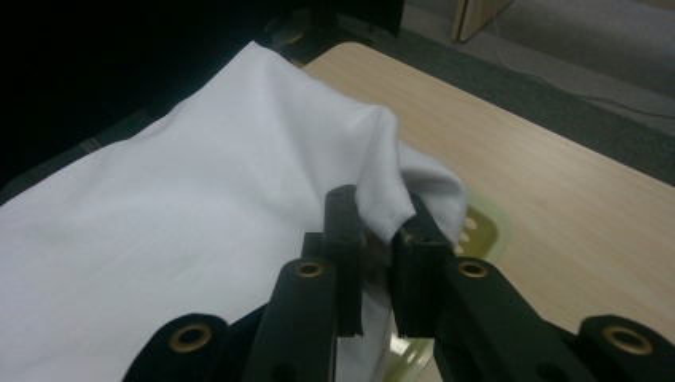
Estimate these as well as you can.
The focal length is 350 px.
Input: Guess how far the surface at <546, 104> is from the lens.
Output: Approximately 133.3 centimetres.
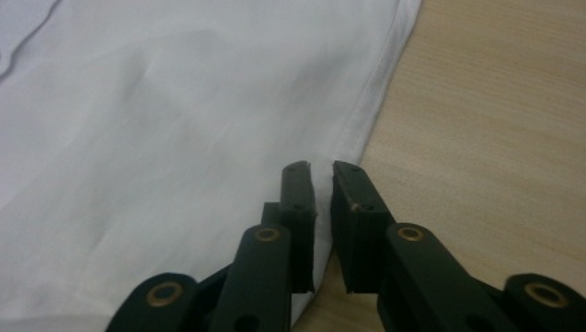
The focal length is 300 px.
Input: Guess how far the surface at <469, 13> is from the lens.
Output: Approximately 13.2 centimetres.
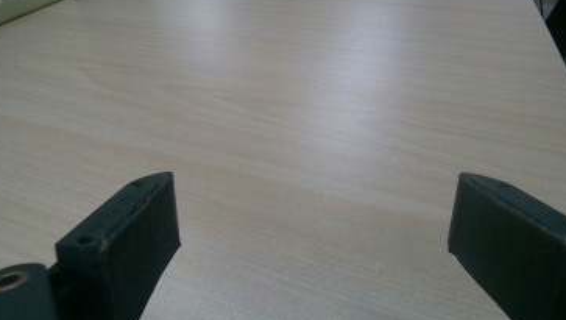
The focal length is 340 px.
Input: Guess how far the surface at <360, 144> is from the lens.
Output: Approximately 19.3 centimetres.
